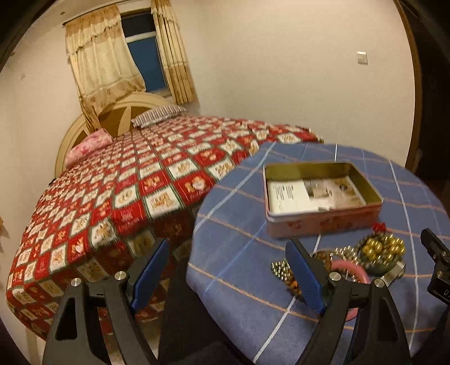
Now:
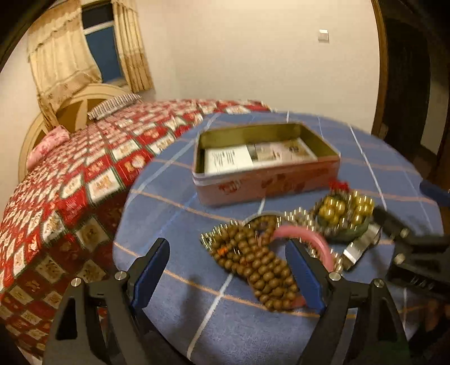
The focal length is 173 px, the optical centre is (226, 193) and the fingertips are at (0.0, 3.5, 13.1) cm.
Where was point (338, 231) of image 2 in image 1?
[375, 265]
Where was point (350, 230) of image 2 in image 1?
[383, 265]
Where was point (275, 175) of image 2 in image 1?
[331, 217]
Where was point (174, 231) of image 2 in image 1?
[247, 258]
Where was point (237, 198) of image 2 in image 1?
[299, 232]
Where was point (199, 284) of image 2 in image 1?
[270, 302]
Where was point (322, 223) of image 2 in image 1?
[364, 258]
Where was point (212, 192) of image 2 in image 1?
[281, 227]
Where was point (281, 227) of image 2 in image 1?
[333, 260]
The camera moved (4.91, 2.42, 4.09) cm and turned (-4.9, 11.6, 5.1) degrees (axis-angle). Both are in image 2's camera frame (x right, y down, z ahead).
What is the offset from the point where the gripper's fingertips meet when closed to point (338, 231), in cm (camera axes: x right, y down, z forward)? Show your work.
In image 1: (375, 265)
Lens distortion: too large to triangulate
Depth ~ 14.4 cm
Right of the camera ~ 11.2 cm
Down from the camera ~ 3.8 cm
Offset = (right, down, depth) - fingertips = (11.2, 3.8, 14.4) - (0.0, 3.5, 13.1) = (11.2, 0.3, 1.3) cm
Is that point where the fingertips would close? no
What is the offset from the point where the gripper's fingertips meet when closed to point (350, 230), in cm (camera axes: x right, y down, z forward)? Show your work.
In image 1: (383, 265)
Lens distortion: too large to triangulate
Depth ~ 14.1 cm
Right of the camera ~ 12.7 cm
Down from the camera ~ 3.9 cm
Offset = (right, down, depth) - fingertips = (12.7, 3.9, 14.1) - (0.0, 3.5, 13.1) = (12.7, 0.4, 1.0) cm
Is that point where the fingertips would close? no
